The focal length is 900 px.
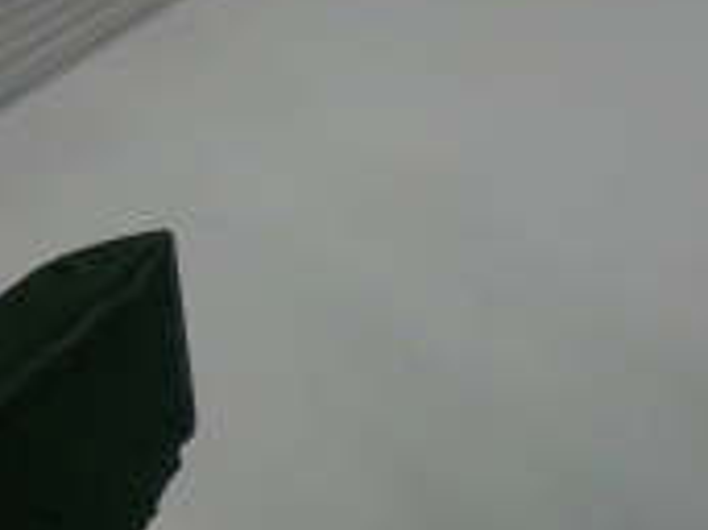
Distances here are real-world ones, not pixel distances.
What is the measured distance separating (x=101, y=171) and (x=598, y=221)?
5.32 inches

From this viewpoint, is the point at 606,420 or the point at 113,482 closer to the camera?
the point at 113,482

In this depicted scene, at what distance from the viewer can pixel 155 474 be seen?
0.278ft

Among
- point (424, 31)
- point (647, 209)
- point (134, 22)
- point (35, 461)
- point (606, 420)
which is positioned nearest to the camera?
point (35, 461)

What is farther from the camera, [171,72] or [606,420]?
[171,72]

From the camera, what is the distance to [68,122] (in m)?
0.276

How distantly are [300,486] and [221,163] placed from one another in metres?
0.097

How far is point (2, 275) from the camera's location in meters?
0.246

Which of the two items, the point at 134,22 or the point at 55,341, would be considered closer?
the point at 55,341

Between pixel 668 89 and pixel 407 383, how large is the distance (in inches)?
4.20

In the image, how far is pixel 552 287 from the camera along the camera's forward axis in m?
0.203

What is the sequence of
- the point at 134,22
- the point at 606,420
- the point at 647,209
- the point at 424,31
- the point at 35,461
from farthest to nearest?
the point at 134,22 > the point at 424,31 > the point at 647,209 > the point at 606,420 > the point at 35,461

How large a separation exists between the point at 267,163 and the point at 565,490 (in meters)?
0.120

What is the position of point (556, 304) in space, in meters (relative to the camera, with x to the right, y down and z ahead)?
(0.046, 0.009, 0.201)

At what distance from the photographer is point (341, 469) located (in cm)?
19.2

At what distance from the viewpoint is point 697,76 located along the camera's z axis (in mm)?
230

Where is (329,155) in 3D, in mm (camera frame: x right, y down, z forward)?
(-6, -29, 244)

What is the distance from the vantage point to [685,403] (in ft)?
0.589

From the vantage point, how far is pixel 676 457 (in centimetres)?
17.3

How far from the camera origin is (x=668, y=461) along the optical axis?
6.83 inches

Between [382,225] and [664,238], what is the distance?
6.9 cm

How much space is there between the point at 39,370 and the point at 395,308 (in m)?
0.146

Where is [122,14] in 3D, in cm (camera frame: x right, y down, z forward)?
(-7.1, -8.0, 30.1)
